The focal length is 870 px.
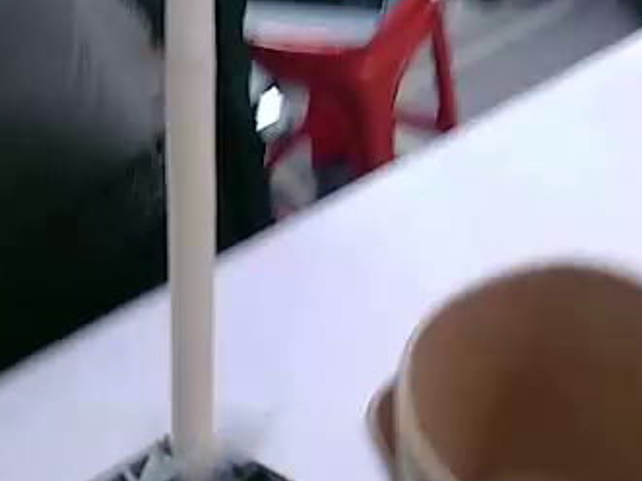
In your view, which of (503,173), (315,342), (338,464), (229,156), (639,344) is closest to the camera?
(639,344)

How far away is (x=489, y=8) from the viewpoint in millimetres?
2185

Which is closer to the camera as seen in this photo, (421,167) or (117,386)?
(117,386)

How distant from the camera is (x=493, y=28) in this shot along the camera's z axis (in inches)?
83.56

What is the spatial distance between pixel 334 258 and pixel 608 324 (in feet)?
1.01

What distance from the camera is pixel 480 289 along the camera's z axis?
0.722 ft

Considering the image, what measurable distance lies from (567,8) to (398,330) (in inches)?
71.89

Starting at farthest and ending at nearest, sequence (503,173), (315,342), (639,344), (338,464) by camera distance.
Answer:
(503,173) → (315,342) → (338,464) → (639,344)

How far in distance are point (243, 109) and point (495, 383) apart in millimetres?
518

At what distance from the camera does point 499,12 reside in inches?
85.20

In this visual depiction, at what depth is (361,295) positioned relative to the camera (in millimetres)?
498

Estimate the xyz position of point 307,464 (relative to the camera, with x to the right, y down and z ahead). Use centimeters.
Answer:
(-0.6, 10.9, 42.0)

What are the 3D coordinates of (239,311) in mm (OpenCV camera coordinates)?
(-47, 41, 506)

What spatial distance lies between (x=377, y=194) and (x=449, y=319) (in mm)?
345

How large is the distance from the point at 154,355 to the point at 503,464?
0.876ft

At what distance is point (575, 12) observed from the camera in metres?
2.11

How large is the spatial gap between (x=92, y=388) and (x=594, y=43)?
1759mm

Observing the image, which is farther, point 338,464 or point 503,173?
point 503,173

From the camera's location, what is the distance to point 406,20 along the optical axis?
1359mm

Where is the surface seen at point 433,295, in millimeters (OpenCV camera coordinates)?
(62, 31, 488)

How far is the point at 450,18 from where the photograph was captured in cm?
218.1

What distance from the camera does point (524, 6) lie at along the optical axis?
2167mm
